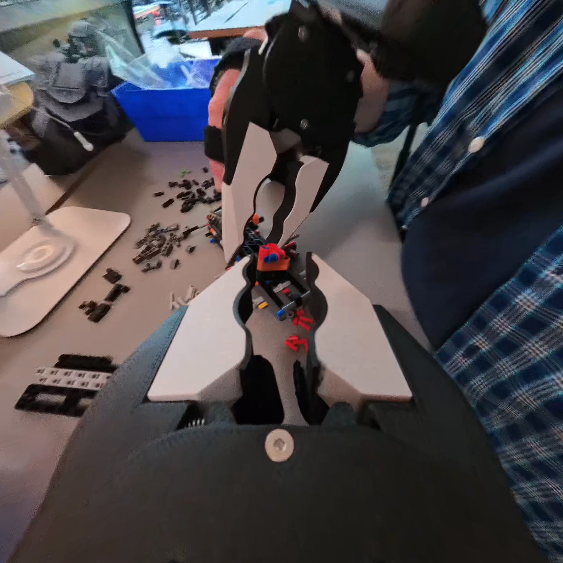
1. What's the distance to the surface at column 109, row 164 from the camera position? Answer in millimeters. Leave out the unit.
517
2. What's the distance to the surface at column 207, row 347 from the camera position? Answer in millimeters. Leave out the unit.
76
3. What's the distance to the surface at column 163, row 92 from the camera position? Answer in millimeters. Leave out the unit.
469
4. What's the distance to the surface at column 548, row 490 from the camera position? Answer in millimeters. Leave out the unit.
147
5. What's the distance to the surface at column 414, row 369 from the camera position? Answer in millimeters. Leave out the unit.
69
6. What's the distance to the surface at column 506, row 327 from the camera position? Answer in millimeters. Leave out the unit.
159
